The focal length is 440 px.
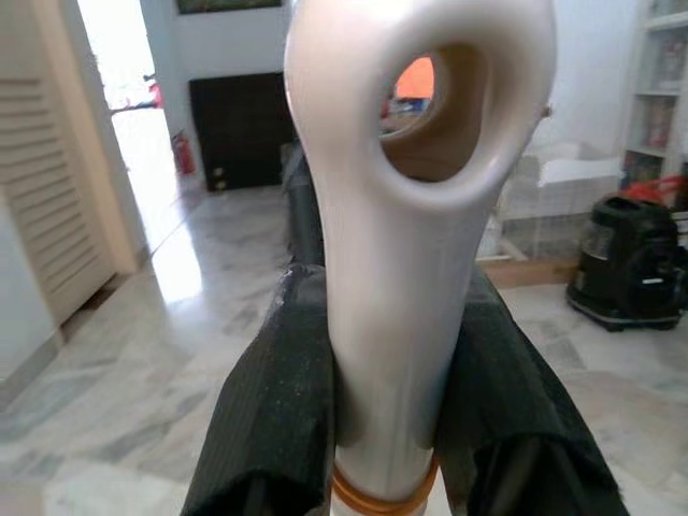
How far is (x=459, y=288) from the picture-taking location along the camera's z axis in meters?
0.060

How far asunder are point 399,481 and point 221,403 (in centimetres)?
4.0

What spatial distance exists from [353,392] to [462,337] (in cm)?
2.0

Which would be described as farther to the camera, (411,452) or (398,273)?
(411,452)

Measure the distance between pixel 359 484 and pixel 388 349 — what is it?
3.8 cm

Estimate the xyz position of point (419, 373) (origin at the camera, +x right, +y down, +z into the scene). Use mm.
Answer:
(11, 17, 65)

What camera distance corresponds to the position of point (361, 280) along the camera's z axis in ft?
0.190

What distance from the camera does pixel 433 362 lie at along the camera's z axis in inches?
2.56

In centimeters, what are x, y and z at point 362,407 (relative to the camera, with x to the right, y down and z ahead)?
(0.2, 2.4, 7.0)

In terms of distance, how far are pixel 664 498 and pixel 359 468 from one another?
1.178 meters

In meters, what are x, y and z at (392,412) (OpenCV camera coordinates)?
(0.007, 0.025, 0.070)

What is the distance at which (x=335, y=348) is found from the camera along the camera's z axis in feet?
0.219

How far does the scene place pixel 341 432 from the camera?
0.250ft

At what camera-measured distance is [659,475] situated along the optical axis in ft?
3.182

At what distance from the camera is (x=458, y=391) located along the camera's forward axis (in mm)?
69

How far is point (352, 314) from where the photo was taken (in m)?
0.061

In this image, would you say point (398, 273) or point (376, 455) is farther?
point (376, 455)

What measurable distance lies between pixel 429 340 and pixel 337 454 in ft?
0.112

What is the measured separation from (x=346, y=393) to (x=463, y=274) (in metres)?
0.027

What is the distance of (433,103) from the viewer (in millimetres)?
68
